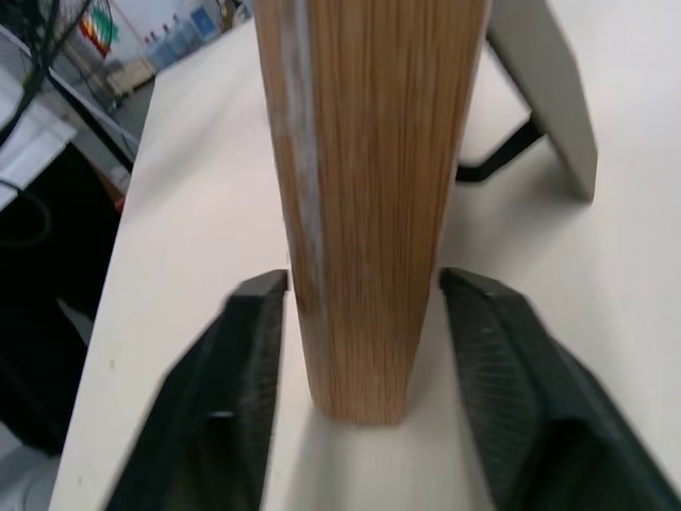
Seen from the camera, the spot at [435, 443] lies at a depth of 0.105 m.
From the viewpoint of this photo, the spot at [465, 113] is 0.072 m away.
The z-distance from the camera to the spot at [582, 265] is 0.126 m.
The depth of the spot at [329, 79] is 0.068 m.
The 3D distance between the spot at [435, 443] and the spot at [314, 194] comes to 0.071 m.
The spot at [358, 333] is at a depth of 0.095 m.
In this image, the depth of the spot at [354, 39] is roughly 0.064 m.
